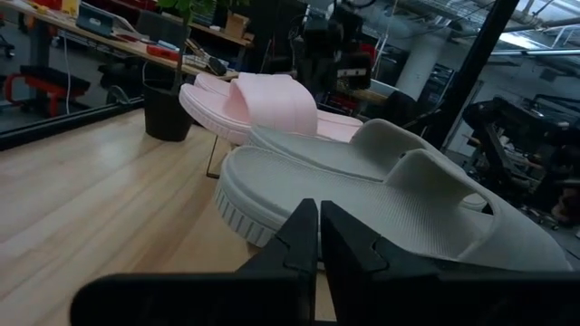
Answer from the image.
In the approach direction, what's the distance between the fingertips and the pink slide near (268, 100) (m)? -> 0.206 m
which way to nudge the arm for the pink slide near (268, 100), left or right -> Left
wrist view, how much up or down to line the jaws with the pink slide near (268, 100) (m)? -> Up by 0.016 m
